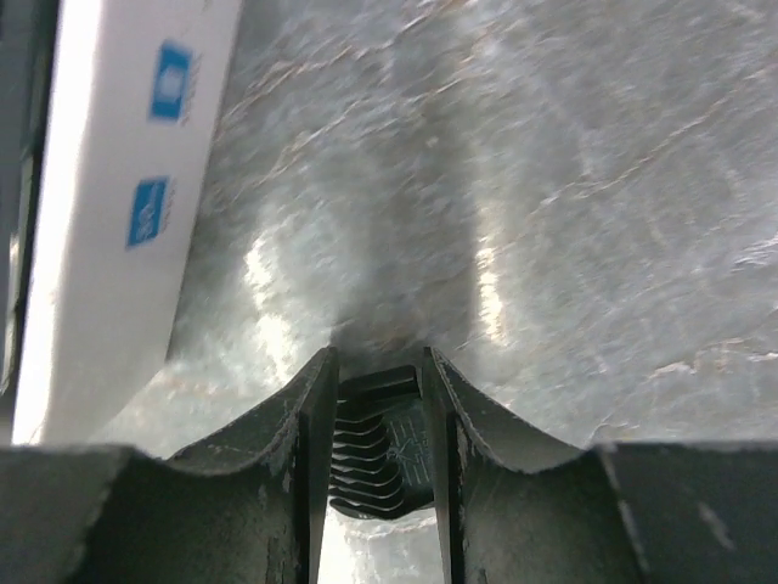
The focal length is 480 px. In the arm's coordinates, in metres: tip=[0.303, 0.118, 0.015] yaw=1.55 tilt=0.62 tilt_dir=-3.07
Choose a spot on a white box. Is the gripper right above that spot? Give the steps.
White box: at (141, 66)
Going straight down, the gripper lands at: (381, 353)
Error right in the picture ~ -0.042 m
Error up in the picture ~ 0.076 m
Picture right, in the arm's axes = (cos(yaw), sin(yaw)) = (cos(1.55), sin(1.55)) = (0.021, 1.000)
Picture up, in the arm's axes = (-sin(yaw), cos(yaw)) = (-1.000, 0.021)
Move = error right * picture right + error up * picture up = -0.042 * (0.021, 1.000) + 0.076 * (-1.000, 0.021) = (-0.077, -0.040) m
Goal = tip + move = (0.303, 0.118) + (-0.077, -0.040) = (0.226, 0.078) m
Length of the move = sqrt((-0.077)**2 + (-0.040)**2) = 0.087 m
Lined up (within 0.02 m)? 0.087 >= 0.02, so no
